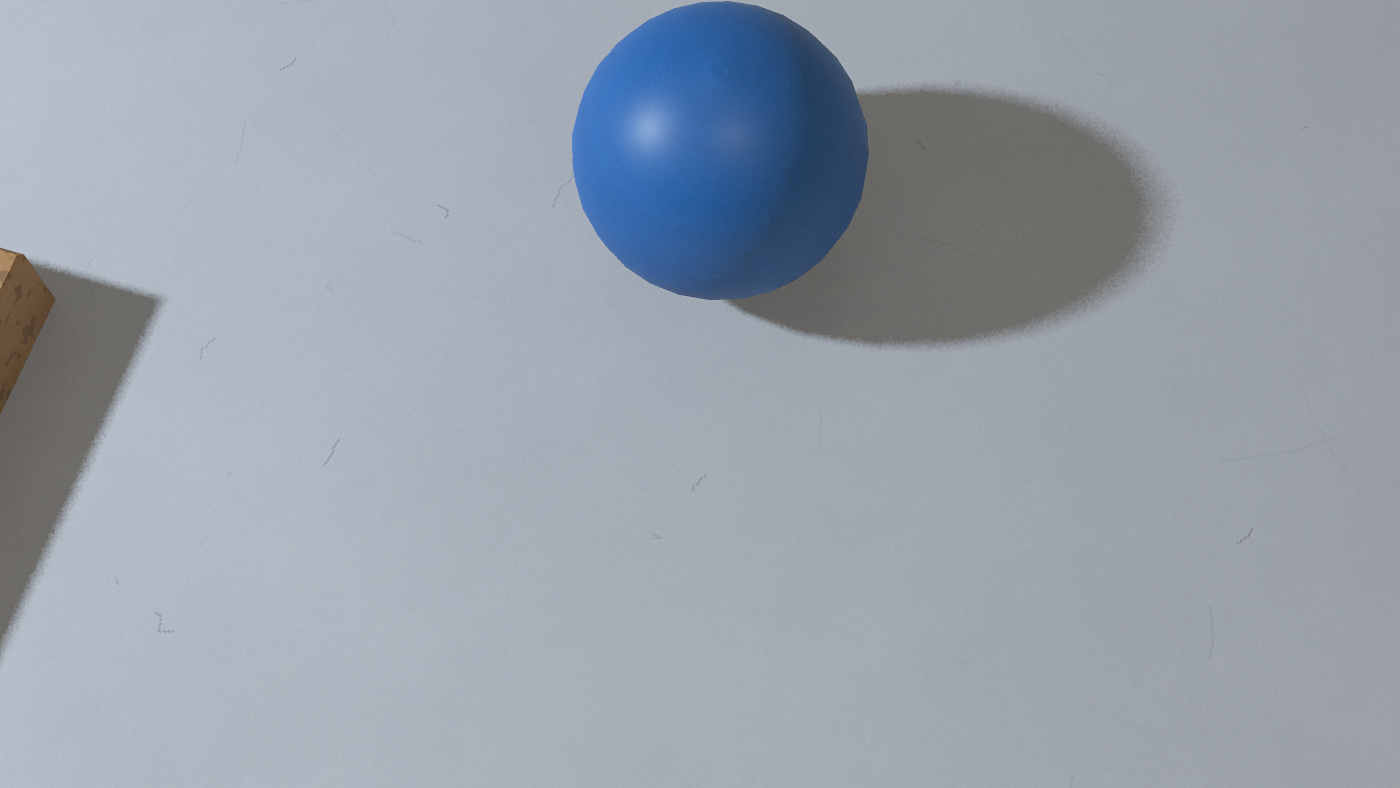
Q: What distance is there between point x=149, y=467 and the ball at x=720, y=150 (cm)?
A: 13.0 cm
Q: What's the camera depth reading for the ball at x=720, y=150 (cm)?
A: 35.0 cm
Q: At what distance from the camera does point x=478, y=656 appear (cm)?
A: 36.9 cm
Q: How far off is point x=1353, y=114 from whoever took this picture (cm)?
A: 41.3 cm
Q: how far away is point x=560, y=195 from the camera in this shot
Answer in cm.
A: 40.7 cm
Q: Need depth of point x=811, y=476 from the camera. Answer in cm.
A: 38.2 cm
